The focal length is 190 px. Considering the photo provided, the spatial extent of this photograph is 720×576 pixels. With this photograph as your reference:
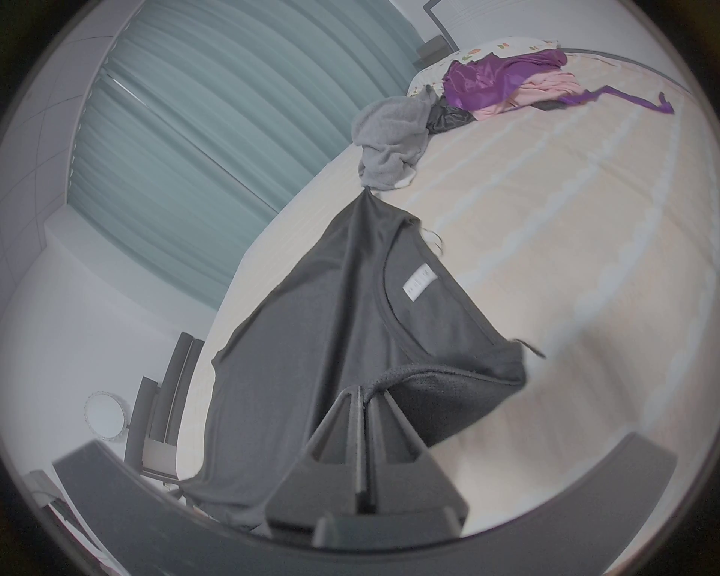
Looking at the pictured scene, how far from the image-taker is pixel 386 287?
198 mm

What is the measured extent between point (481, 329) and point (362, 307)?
116 millimetres

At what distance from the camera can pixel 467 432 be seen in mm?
91

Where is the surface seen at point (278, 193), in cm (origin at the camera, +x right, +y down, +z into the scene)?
(-63.5, -74.6, 137.0)

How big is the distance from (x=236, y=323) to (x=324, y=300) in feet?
1.359

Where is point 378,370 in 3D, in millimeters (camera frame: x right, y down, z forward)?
(16, 67, 153)

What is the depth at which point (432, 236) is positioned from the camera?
0.633ft

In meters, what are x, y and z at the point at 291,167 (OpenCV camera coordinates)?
(-0.503, -0.895, 1.244)

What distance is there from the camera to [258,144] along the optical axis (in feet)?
3.552

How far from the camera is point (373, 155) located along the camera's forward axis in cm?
28.5

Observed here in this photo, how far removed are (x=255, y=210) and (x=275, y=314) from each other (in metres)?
1.475

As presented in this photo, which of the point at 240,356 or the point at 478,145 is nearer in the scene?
the point at 478,145

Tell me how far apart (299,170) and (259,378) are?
1.462m

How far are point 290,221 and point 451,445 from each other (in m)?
0.801

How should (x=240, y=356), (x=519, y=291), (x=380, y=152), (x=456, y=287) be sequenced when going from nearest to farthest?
(x=519, y=291) < (x=456, y=287) < (x=380, y=152) < (x=240, y=356)

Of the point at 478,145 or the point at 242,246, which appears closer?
the point at 478,145

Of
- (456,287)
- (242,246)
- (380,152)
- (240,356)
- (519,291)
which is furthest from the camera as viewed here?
(242,246)

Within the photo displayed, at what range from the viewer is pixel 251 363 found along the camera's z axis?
1.016 ft

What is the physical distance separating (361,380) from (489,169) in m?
0.271

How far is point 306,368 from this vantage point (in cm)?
21.2

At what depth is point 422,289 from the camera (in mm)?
166

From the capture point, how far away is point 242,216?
1.438 metres
